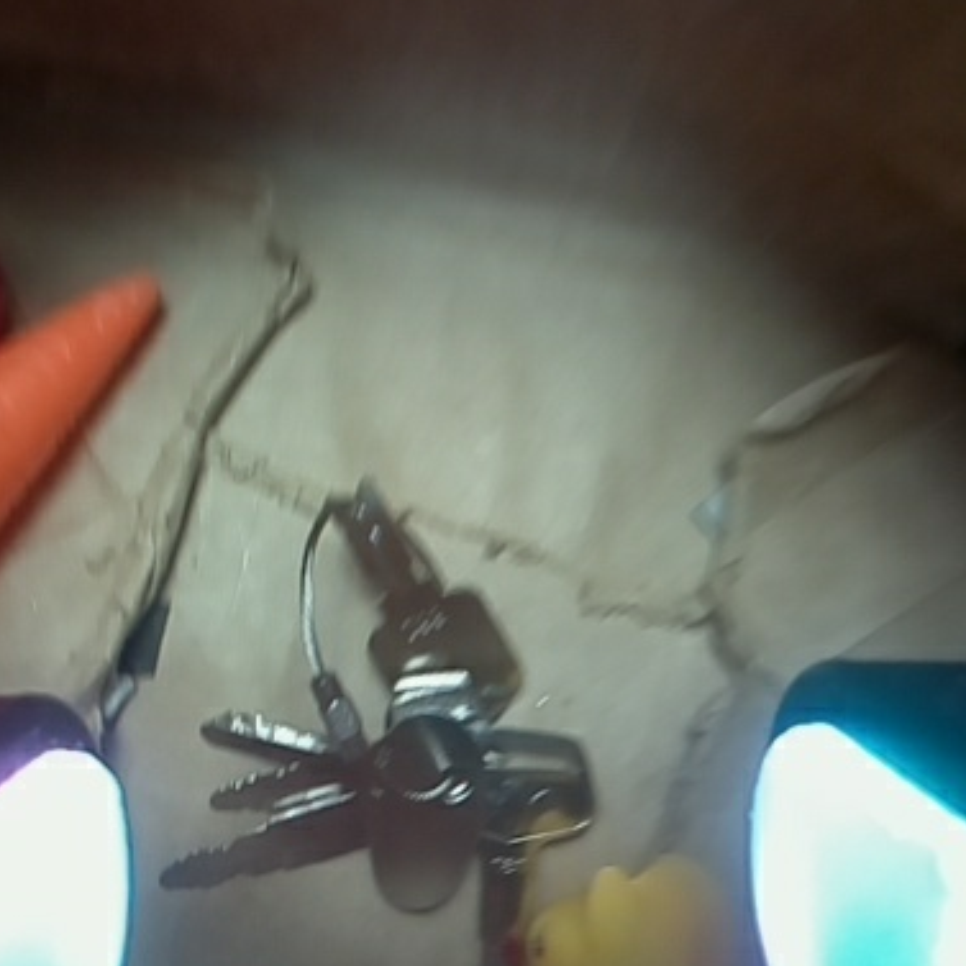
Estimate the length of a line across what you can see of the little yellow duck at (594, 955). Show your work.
Real span ≈ 2.9 cm
Edges: (526, 955), (711, 955)
Span in the image = 711 − 526 = 185 px
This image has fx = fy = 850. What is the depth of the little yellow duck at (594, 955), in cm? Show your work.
Distance = focal length × real span / span in the image = 850 × 2.9 / 185 = 13.3 cm
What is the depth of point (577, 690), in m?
0.154
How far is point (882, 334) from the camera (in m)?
0.169
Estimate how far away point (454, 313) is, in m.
0.174
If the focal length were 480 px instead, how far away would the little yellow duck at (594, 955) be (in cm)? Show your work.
Distance = focal length × real span / span in the image = 480 × 2.9 / 185 = 7.5 cm
